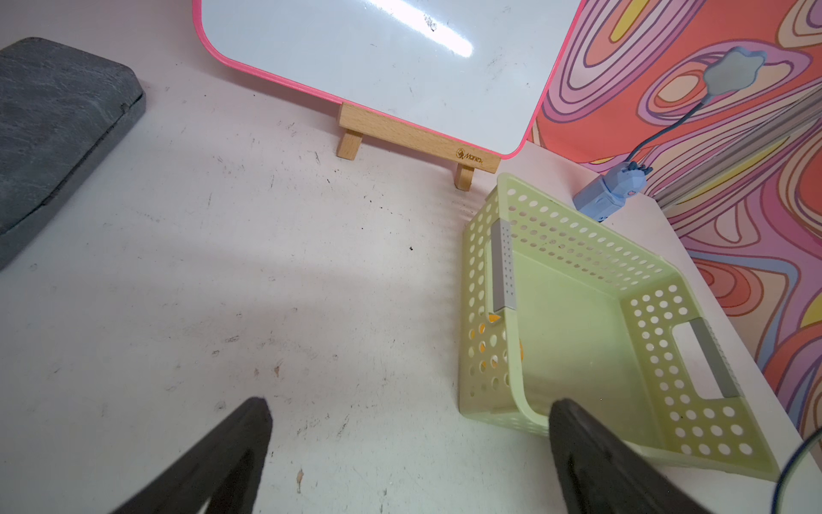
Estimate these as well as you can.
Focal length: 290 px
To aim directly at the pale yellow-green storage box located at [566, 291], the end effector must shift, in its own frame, down.
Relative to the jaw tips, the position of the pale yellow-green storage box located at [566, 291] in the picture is higher.
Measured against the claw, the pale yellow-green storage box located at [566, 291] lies right.
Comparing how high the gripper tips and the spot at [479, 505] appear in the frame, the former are higher.
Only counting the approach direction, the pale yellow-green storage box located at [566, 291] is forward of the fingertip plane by 9.8 inches.
